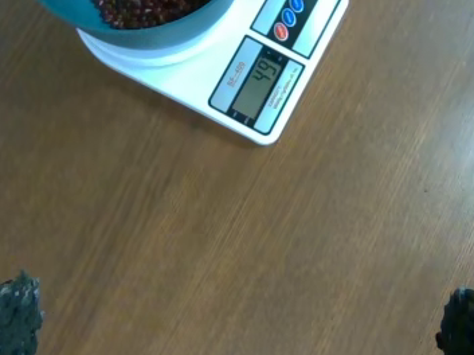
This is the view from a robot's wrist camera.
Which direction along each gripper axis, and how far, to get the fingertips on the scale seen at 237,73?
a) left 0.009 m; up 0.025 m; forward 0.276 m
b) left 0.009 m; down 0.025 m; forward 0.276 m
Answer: b
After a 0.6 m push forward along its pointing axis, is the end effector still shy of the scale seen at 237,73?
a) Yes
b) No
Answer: b
